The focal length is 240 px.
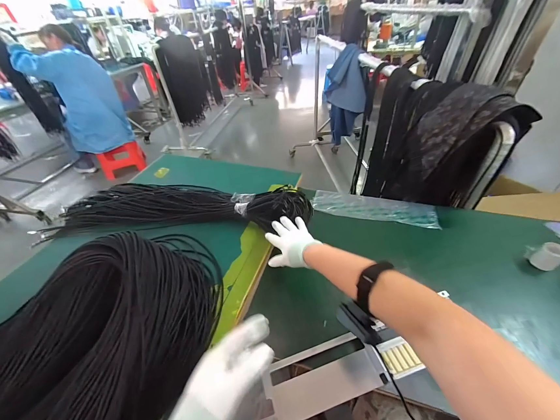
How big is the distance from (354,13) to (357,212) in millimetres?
1806

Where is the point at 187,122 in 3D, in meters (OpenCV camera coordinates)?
(-0.928, -0.882, 2.369)

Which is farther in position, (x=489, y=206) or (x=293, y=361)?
(x=489, y=206)

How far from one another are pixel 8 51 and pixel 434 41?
9.696ft

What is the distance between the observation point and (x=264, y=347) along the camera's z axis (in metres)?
0.28

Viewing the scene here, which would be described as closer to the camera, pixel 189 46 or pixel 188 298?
pixel 188 298

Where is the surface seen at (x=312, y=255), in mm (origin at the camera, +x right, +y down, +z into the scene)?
(61, 84, 435)

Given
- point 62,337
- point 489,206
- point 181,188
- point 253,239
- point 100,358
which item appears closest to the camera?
point 100,358

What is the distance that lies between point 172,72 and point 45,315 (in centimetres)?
232.6

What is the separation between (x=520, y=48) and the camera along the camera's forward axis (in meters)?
0.79

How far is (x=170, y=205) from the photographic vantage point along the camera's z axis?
659mm

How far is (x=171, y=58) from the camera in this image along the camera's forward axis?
2093 mm

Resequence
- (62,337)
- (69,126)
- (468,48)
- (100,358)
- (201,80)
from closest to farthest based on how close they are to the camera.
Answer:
(100,358)
(62,337)
(468,48)
(69,126)
(201,80)

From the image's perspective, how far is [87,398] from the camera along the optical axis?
1.048 ft

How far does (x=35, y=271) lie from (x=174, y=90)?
207.5 cm

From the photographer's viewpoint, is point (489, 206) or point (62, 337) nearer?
point (62, 337)

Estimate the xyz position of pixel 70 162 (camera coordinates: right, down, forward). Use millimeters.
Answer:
(-1970, -445, 2217)

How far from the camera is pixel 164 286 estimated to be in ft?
1.36

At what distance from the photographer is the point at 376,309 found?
13.04 inches

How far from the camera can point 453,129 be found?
0.57 meters

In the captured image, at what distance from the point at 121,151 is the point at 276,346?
8.052 ft

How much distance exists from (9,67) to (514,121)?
296.0 centimetres

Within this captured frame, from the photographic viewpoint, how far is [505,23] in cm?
82.0
